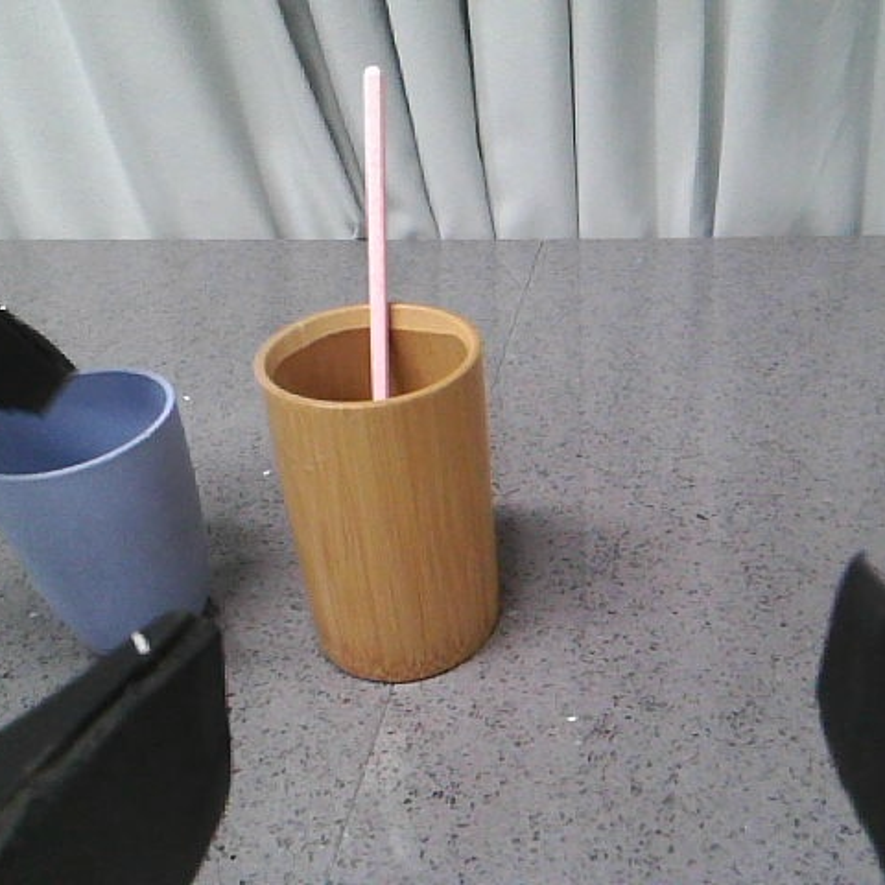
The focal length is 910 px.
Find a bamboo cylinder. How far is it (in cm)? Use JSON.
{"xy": [388, 487], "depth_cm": 30.9}
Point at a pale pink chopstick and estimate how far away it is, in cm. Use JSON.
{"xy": [371, 82], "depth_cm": 33.8}
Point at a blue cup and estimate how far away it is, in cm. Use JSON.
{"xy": [89, 487], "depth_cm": 32.6}
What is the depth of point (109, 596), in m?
0.36
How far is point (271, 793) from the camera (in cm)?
32.5
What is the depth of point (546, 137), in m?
0.70
